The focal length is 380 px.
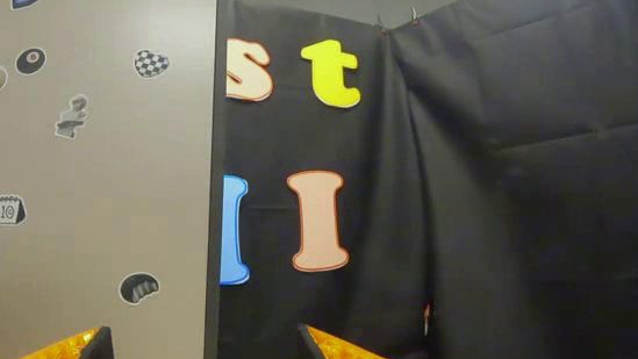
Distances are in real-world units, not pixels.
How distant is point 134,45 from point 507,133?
0.850 meters

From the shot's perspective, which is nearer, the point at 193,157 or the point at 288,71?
the point at 193,157

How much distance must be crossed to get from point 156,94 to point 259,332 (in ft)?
2.690

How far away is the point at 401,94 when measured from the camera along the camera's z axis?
3.740 ft

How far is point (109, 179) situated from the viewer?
374mm

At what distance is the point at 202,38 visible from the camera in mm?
439

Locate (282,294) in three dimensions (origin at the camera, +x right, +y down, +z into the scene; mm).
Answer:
(-85, 356, 970)

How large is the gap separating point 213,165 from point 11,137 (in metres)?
0.262

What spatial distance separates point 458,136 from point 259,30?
69.4cm

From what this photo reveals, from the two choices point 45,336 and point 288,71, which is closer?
point 45,336

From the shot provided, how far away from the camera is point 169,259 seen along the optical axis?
38.6 cm

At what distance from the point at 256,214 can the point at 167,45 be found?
24.60 inches

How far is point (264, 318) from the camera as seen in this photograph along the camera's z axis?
95.7cm

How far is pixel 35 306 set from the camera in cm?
31.4

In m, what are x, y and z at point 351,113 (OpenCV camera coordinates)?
(0.106, -0.225, 1.119)

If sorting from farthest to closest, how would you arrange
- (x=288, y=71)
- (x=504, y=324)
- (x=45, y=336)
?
(x=288, y=71) > (x=504, y=324) > (x=45, y=336)

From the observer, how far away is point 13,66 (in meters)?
0.340

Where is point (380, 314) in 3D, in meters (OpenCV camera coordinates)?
(0.192, 0.415, 0.968)

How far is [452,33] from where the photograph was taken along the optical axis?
3.300 feet

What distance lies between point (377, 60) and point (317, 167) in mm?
485

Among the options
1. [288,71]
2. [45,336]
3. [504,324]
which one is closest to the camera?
[45,336]

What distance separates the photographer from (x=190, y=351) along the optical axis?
14.87 inches

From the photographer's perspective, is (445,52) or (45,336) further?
(445,52)
